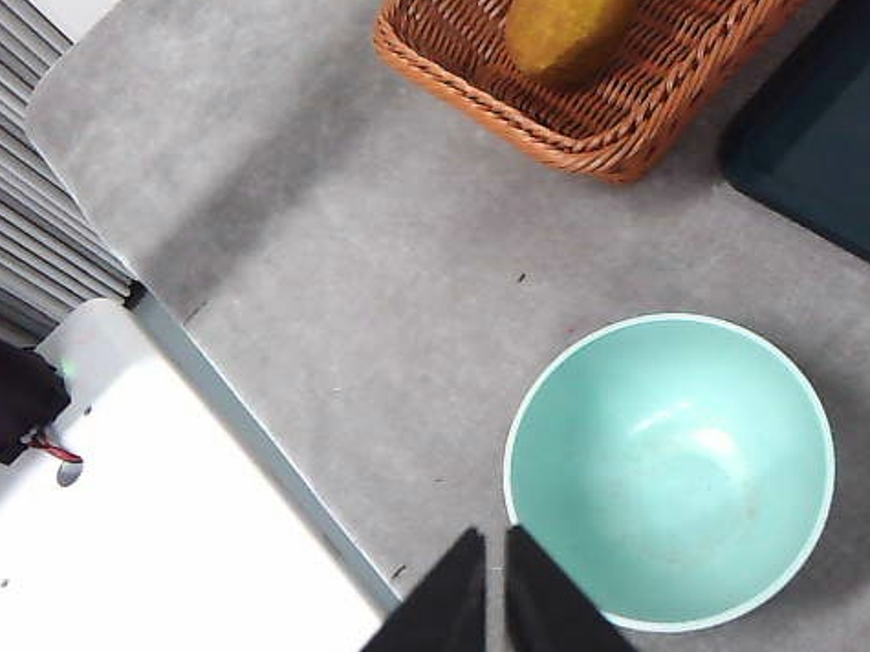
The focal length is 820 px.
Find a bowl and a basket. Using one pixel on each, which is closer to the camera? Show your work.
Bowl: at (669, 451), depth ≈ 36.0 cm
Basket: at (673, 33), depth ≈ 44.5 cm
Comparison: 36.0 < 44.5
Closer to the camera: bowl
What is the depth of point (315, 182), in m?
0.516
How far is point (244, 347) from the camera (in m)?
0.480
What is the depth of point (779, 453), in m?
0.329
